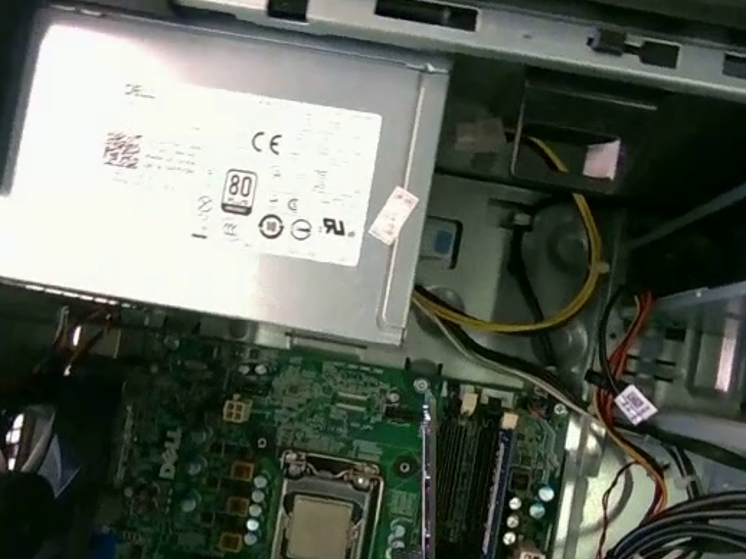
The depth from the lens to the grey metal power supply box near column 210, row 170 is 156mm.
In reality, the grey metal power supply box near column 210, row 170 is 76mm wide.
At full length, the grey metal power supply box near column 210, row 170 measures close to 114mm.
